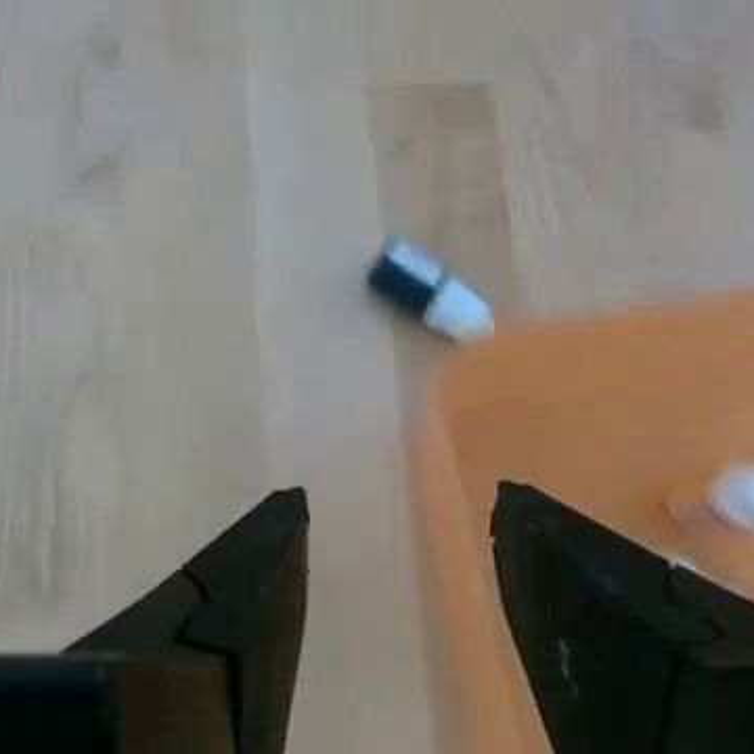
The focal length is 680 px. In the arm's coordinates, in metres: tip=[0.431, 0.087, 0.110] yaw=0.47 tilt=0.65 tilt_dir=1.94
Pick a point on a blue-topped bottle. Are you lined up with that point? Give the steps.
Blue-topped bottle: at (430, 292)
Going straight down, the gripper lands at: (341, 546)
Error right in the picture ≈ 0.028 m
Error up in the picture ≈ 0.079 m
Picture right, in the arm's axes = (cos(yaw), sin(yaw)) = (cos(0.47), sin(0.47)) = (0.892, 0.453)
Picture up, in the arm's axes = (-sin(yaw), cos(yaw)) = (-0.453, 0.892)
Move = error right × picture right + error up × picture up = 0.028 × (0.892, 0.453) + 0.079 × (-0.453, 0.892) = (-0.011, 0.083) m
New position = tip + move = (0.431, 0.087) + (-0.011, 0.083) = (0.420, 0.170) m
Length of the move = √((-0.011)² + 0.083²) = 0.084 m
Lined up (within 0.02 m)? 0.084 ≥ 0.02, so no
